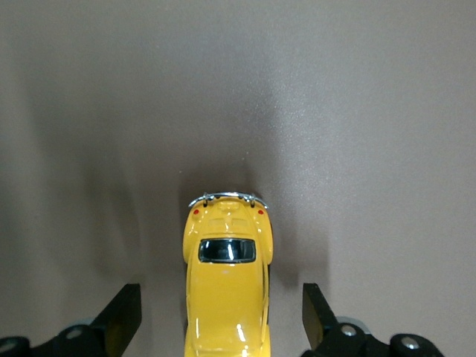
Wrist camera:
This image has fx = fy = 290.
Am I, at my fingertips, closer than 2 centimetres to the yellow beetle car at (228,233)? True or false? false
